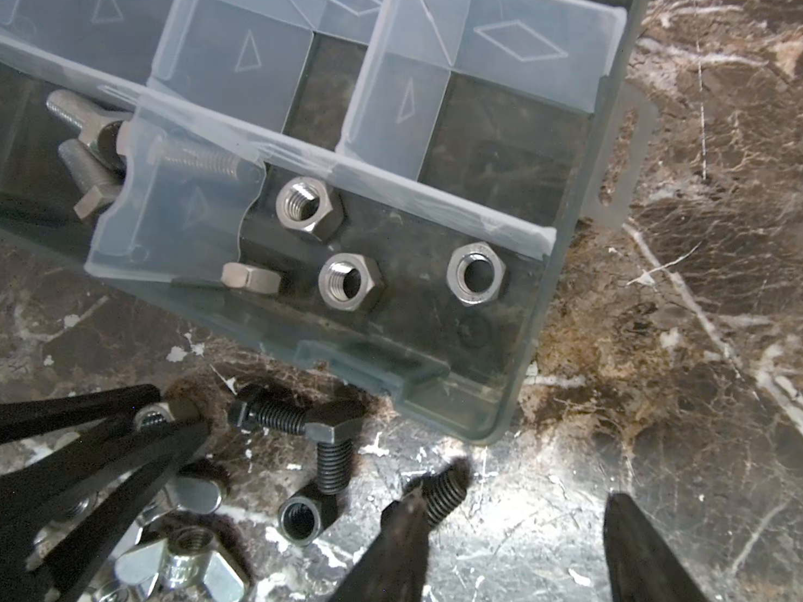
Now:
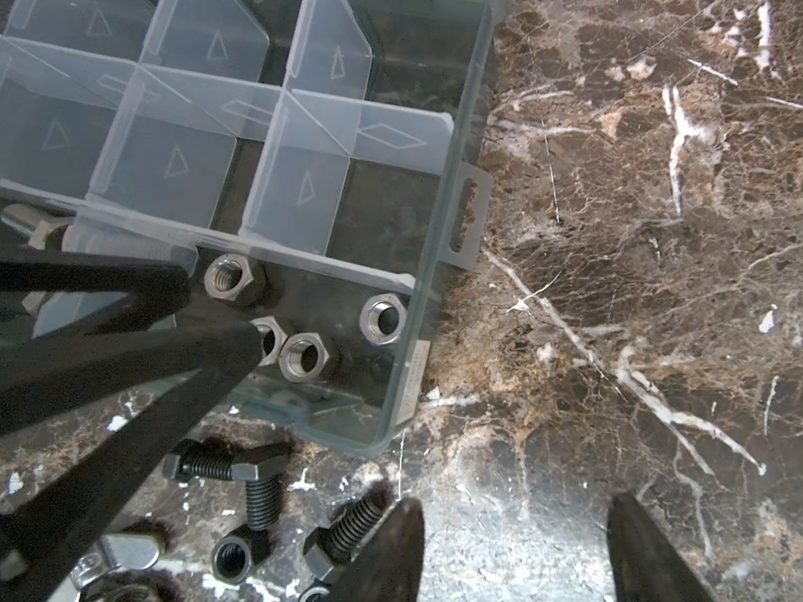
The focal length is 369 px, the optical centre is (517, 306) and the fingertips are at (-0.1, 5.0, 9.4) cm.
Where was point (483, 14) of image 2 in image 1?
out of view
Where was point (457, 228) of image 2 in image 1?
[606, 174]
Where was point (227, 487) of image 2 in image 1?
[293, 440]
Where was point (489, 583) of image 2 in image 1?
[578, 585]
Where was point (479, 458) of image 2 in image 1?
[578, 450]
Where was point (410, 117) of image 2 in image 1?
[569, 12]
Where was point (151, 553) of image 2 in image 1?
[214, 498]
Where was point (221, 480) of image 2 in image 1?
[287, 432]
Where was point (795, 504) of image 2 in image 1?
out of view
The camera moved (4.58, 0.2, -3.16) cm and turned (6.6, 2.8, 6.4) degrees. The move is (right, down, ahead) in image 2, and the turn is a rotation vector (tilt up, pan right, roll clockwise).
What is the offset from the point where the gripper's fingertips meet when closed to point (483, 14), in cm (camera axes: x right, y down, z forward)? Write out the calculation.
Same point in image 1: out of view, so can't triangulate
Depth ≈ 16.4 cm
Right of the camera ≈ -1.5 cm
Down from the camera ≈ -12.2 cm
Offset = (right, down, depth) − fingertips = (-1.5, -12.2, 16.4) − (-0.1, 5.0, 9.4) = (-1.4, -17.2, 7.0) cm
Would the fingertips close on that exact spot? no
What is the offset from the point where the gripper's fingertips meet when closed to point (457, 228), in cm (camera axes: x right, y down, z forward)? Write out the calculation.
Same point in image 1: (606, 174)
Lens distortion: small
Corrected for the turn = (606, 174) rotated by (-6.6, -2.8, -6.4) degrees = (572, 214)
Disparity in x = 572 − 457 = 115 px
Pixels from centre = 572 − 517 = 55 px
Depth = (focal length × move right − pixels from centre × move ahead) ÷ disparity = (369 × 4.58 − 55 × (-3.16)) ÷ 115 = (1690.02 − (-173.8)) ÷ 115 = 1863.82 ÷ 115 = 16.2 cm
Right of the camera ≈ -2.6 cm
Down from the camera ≈ -3.2 cm
Offset = (right, down, depth) − fingertips = (-2.6, -3.2, 16.2) − (-0.1, 5.0, 9.4) = (-2.5, -8.2, 6.8) cm
Would the fingertips close on that exact spot? no
